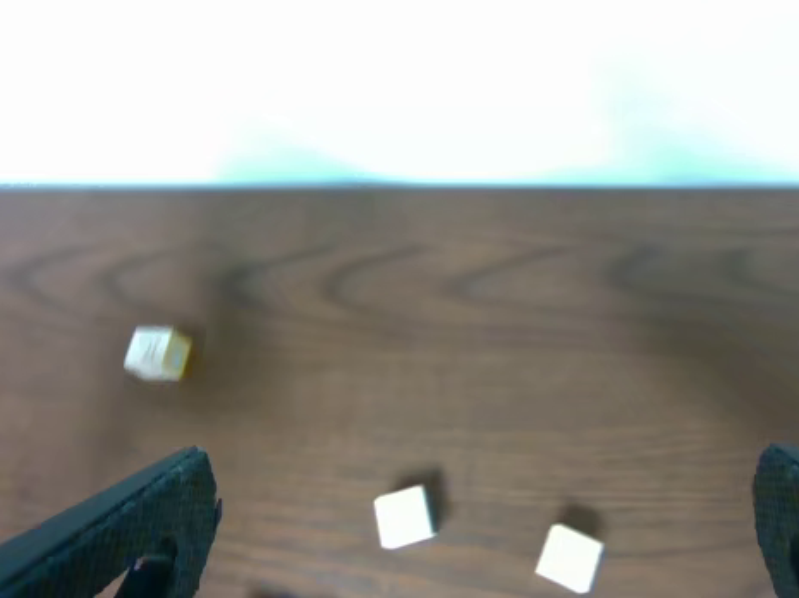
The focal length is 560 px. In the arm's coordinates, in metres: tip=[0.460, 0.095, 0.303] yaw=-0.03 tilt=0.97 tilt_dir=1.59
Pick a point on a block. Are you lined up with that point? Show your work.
Block: pixel (567, 566)
Going straight down, the gripper lands at: (510, 583)
Offset right in the picture ≈ 0.035 m
Offset up in the picture ≈ 0.008 m
Picture right, in the arm's axes = (cos(yaw), sin(yaw)) = (cos(-0.03), sin(-0.03)) = (1.000, -0.030)
Picture up, in the arm's axes = (-sin(yaw), cos(yaw)) = (0.030, 1.000)
Move = offset right × picture right + offset up × picture up = 0.035 × (1.000, -0.030) + 0.008 × (0.030, 1.000) = (0.035, 0.007) m
Goal = tip + move = (0.460, 0.095) + (0.035, 0.007) = (0.495, 0.102) m
Distance to move = √(0.035² + 0.007²) = 0.036 m
Lined up (within 0.02 m)? 0.036 ≥ 0.02, so no
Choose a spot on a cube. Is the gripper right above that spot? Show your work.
Cube: pixel (158, 351)
Going straight down, the gripper lands at: (510, 583)
Offset right in the picture ≈ -0.261 m
Offset up in the picture ≈ 0.152 m
Picture right, in the arm's axes = (cos(yaw), sin(yaw)) = (cos(-0.03), sin(-0.03)) = (1.000, -0.030)
Picture up, in the arm's axes = (-sin(yaw), cos(yaw)) = (0.030, 1.000)
Move = offset right × picture right + offset up × picture up = -0.261 × (1.000, -0.030) + 0.152 × (0.030, 1.000) = (-0.256, 0.160) m
Goal = tip + move = (0.460, 0.095) + (-0.256, 0.160) = (0.204, 0.255) m
Distance to move = √((-0.256)² + 0.160²) = 0.302 m
Lined up (within 0.02 m)? 0.302 ≥ 0.02, so no
